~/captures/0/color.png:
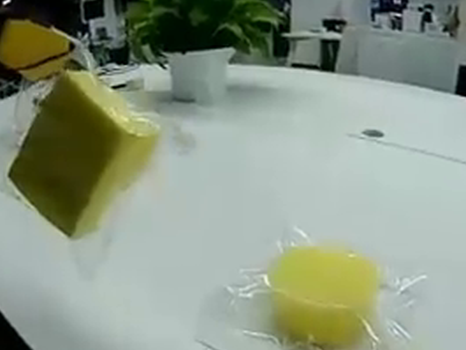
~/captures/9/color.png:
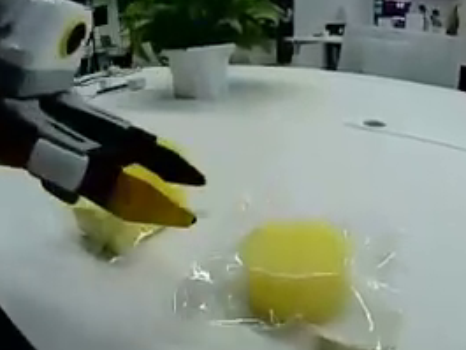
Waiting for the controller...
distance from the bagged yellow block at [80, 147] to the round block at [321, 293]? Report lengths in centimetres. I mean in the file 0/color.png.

17.6 centimeters.

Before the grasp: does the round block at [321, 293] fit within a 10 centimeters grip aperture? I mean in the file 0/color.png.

Yes.

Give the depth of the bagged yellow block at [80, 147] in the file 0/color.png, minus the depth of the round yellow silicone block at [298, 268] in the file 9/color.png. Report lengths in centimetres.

-4.7 centimeters.

